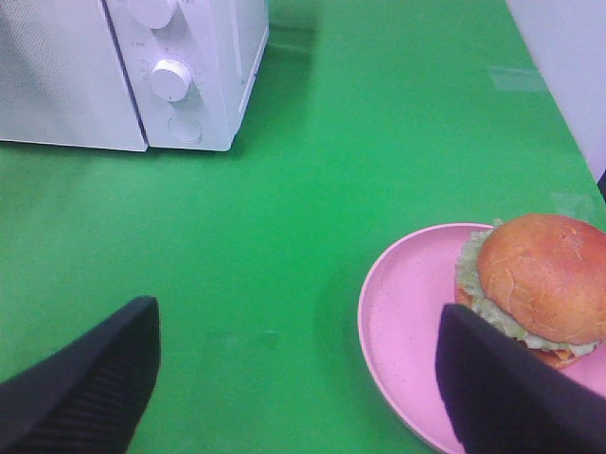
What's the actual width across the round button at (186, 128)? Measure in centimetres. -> 3.4
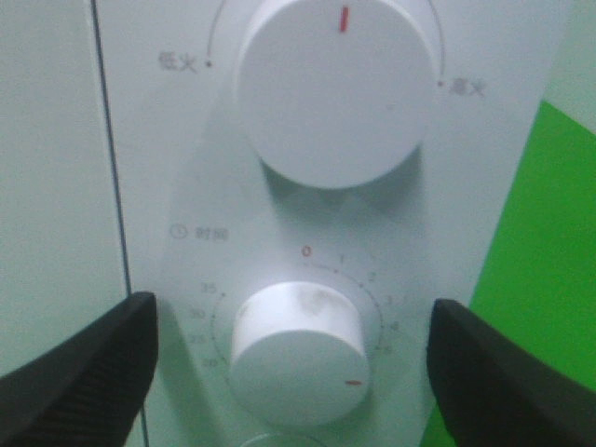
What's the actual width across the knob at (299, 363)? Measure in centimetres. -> 3.3
